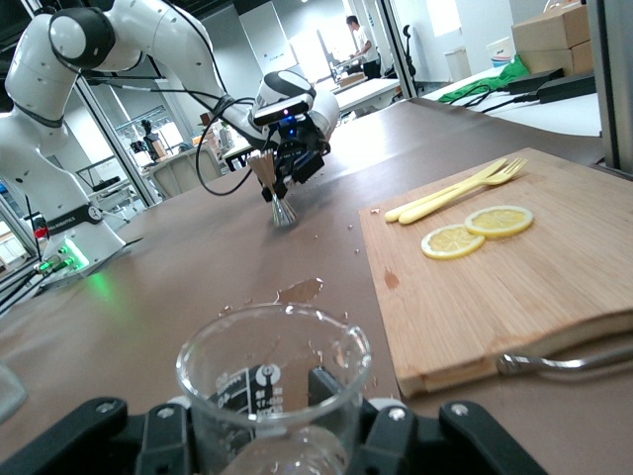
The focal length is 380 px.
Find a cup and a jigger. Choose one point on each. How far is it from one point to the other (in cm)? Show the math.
Cup: pixel (253, 371), depth ≈ 14.0 cm
Jigger: pixel (262, 163), depth ≈ 63.8 cm
Difference in the image plane ≈ 18.8 cm
Depth difference = 63.8 - 14.0 = 49.8 cm
Total distance = √(difference in the image plane² + depth difference²) = √(18.8² + 49.8²) = 53.2 cm
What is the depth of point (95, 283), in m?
0.830
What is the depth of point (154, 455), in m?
0.090
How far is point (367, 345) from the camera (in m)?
0.139
